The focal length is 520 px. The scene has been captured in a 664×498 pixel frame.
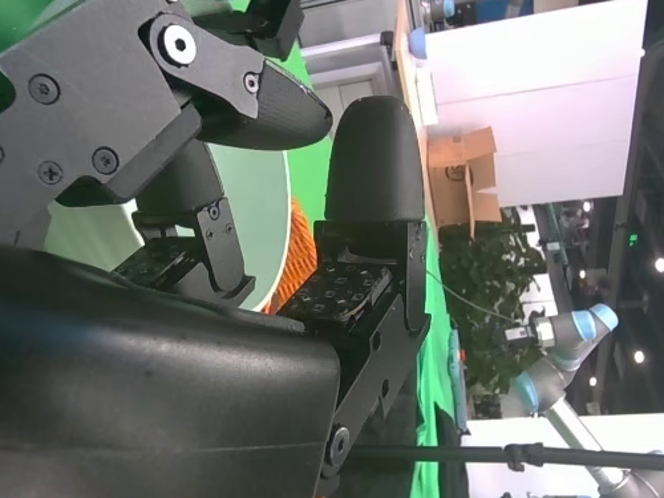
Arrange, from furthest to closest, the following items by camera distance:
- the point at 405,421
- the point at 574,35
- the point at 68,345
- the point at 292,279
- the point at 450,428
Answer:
the point at 574,35, the point at 450,428, the point at 405,421, the point at 292,279, the point at 68,345

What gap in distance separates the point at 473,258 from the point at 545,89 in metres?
2.326

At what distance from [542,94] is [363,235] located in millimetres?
2490

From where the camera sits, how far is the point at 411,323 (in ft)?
0.463

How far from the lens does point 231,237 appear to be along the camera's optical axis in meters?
0.181

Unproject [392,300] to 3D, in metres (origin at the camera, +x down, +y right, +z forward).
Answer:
(0.013, 0.016, 0.134)

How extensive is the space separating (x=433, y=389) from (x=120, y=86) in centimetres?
119.6

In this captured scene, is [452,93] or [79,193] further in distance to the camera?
[452,93]

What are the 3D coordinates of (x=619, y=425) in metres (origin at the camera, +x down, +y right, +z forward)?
(0.633, 1.030, 1.824)

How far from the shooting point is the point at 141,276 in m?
0.163

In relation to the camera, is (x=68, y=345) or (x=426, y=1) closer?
(x=68, y=345)

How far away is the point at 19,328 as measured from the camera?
65 mm

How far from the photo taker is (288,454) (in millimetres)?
94

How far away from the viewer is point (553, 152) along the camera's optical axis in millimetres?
2531

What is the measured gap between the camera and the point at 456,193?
243.9 centimetres

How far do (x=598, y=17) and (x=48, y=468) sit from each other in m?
2.547

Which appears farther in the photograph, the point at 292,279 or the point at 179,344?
the point at 292,279

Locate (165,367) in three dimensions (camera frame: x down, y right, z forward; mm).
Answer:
(17, -24, 75)

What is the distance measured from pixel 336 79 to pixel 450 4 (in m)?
0.909

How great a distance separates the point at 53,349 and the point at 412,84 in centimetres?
222.9

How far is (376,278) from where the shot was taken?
0.446ft

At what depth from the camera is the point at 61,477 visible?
0.067m

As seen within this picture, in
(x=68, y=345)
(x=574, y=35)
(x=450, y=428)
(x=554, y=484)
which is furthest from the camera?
(x=574, y=35)
